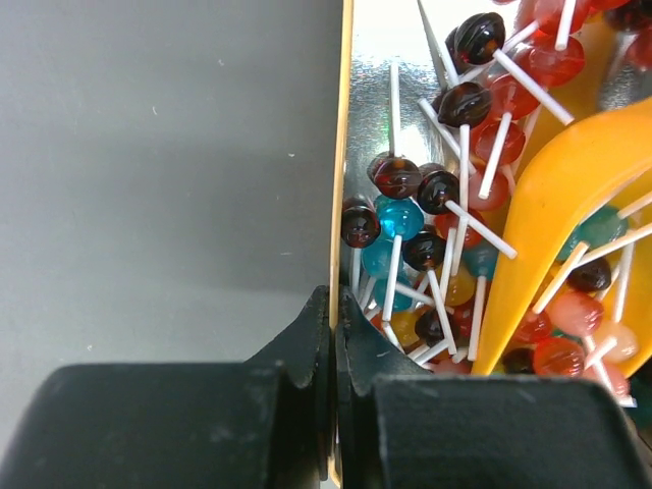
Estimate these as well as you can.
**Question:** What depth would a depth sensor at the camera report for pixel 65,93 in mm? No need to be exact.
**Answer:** 133 mm

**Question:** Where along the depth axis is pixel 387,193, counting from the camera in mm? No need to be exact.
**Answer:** 126 mm

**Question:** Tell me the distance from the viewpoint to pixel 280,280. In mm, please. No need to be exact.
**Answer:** 155 mm

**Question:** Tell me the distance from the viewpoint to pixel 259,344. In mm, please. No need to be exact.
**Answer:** 167 mm

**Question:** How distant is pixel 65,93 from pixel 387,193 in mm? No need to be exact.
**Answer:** 114 mm

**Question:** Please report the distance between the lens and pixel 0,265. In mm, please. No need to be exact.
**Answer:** 158 mm

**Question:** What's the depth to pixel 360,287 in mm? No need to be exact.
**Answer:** 143 mm

